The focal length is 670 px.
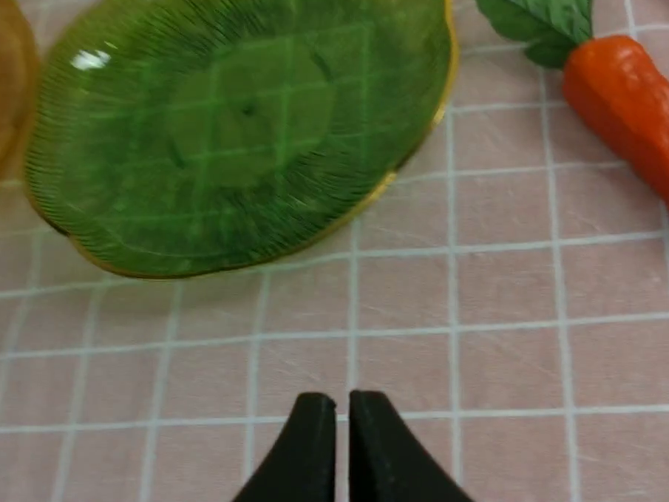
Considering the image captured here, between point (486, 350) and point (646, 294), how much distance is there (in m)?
0.07

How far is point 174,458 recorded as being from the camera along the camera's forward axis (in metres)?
0.28

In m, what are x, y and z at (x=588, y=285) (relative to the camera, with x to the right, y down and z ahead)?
(0.110, 0.015, 0.298)

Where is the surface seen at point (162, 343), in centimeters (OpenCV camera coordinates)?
(-7.7, 4.1, 29.5)

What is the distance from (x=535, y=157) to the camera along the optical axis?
0.32 m

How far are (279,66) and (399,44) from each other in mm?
60

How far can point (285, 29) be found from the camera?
0.34 metres

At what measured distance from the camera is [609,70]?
11.67 inches

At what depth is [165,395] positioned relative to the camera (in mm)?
289

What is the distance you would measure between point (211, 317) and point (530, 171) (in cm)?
16.1

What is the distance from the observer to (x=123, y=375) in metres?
0.29

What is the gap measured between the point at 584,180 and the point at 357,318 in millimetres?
121

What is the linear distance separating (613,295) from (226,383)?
172 mm

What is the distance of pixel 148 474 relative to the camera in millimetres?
277

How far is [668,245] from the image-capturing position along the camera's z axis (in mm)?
300

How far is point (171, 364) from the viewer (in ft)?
0.96

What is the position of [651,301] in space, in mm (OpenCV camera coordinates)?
(135, 22, 295)

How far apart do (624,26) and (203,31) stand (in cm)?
20.8
